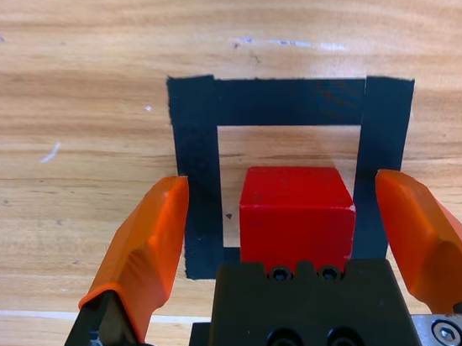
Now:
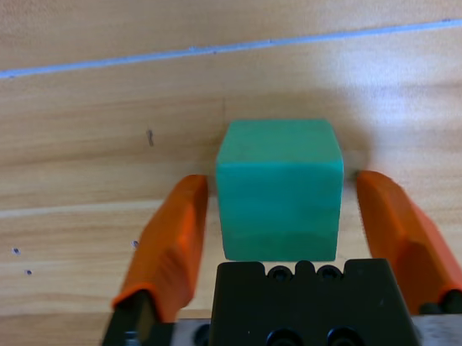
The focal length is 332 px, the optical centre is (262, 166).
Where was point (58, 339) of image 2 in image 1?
out of view
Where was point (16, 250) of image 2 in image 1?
out of view
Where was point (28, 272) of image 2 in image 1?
out of view
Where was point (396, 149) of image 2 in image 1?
out of view
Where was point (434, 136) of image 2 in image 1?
out of view
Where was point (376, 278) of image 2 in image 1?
on the gripper
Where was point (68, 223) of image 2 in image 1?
out of view
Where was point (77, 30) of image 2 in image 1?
out of view
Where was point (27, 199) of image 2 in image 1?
out of view
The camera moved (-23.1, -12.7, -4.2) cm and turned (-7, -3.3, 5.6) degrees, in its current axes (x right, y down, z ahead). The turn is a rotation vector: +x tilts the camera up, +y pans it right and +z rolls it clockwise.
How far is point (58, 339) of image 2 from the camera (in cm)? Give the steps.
Same point in image 1: out of view, so can't triangulate
Estimated depth ≈ 21.6 cm
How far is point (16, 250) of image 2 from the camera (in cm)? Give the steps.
Same point in image 1: out of view, so can't triangulate
Estimated depth ≈ 18.1 cm
